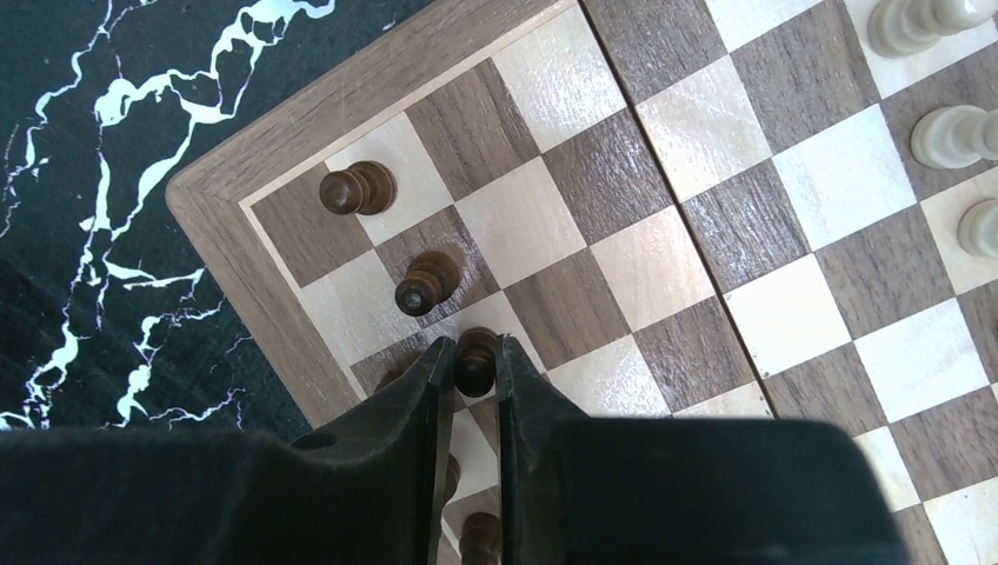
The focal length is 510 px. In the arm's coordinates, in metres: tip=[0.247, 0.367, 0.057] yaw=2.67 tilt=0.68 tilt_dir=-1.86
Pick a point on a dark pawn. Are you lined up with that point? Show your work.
Dark pawn: pixel (354, 188)
Where the gripper would land if it went straight down: (473, 348)
Offset right in the picture: about -0.028 m
Offset up in the picture: about 0.046 m
Picture right, in the arm's axes = (cos(yaw), sin(yaw)) = (cos(2.67), sin(2.67)) = (-0.891, 0.454)
Picture up, in the arm's axes = (-sin(yaw), cos(yaw)) = (-0.454, -0.891)
Move = offset right * picture right + offset up * picture up = -0.028 * (-0.891, 0.454) + 0.046 * (-0.454, -0.891) = (0.004, -0.054) m
Target = tip + move = (0.247, 0.367) + (0.004, -0.054) = (0.251, 0.313) m
Length of the move = sqrt(0.004^2 + (-0.054)^2) = 0.054 m
Lined up (within 0.02 m)? 0.054 >= 0.02, so no
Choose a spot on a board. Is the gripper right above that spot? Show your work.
Board: pixel (663, 179)
Where the gripper would land if it went straight down: (473, 348)
Offset right in the picture: about 0.054 m
Offset up in the picture: about 0.049 m
Picture right, in the arm's axes = (cos(yaw), sin(yaw)) = (cos(2.67), sin(2.67)) = (-0.891, 0.454)
Picture up, in the arm's axes = (-sin(yaw), cos(yaw)) = (-0.454, -0.891)
Move = offset right * picture right + offset up * picture up = 0.054 * (-0.891, 0.454) + 0.049 * (-0.454, -0.891) = (-0.070, -0.019) m
Target = tip + move = (0.247, 0.367) + (-0.070, -0.019) = (0.177, 0.348) m
Length of the move = sqrt((-0.070)^2 + (-0.019)^2) = 0.073 m
Lined up (within 0.02 m)? 0.073 >= 0.02, so no
